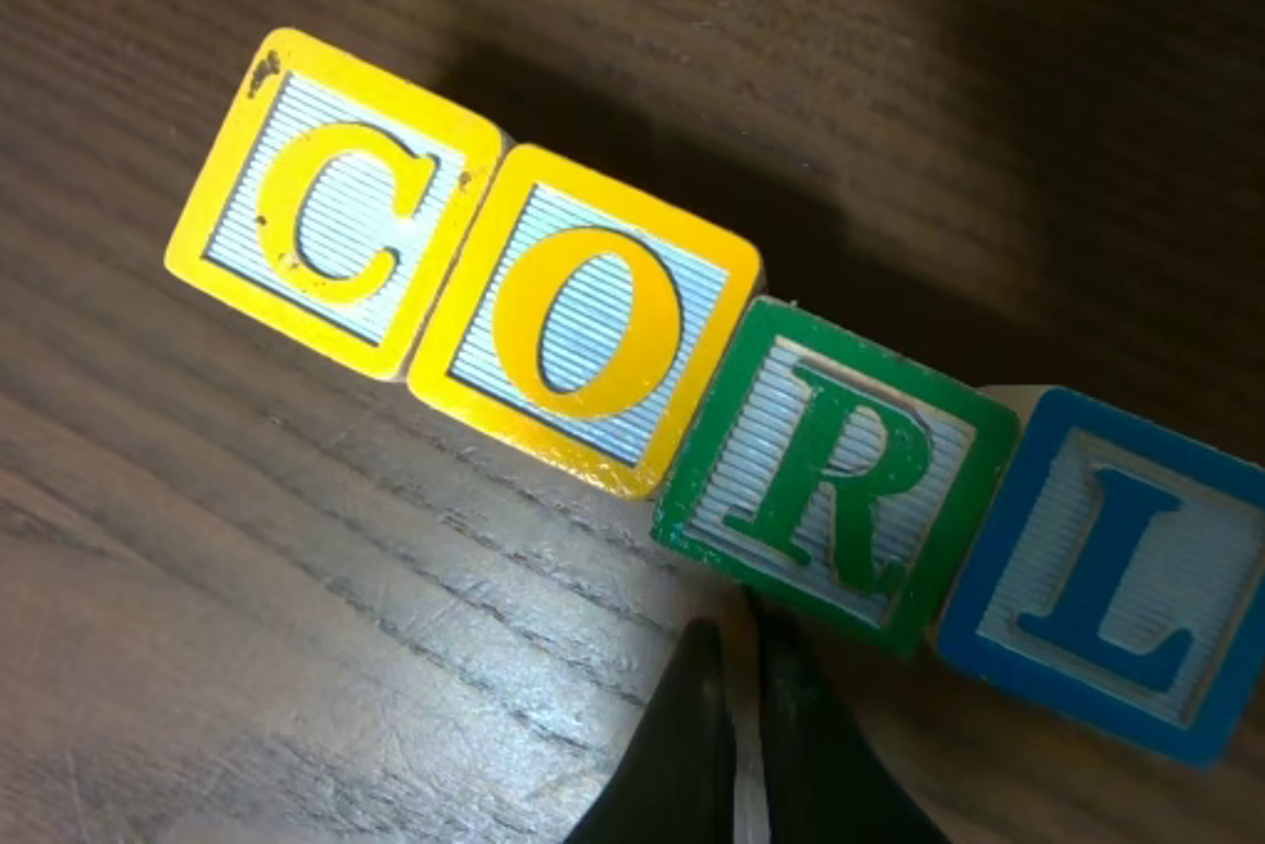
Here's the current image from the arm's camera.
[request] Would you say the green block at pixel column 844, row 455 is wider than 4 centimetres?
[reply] Nope
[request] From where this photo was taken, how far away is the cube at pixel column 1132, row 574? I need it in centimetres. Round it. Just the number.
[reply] 8
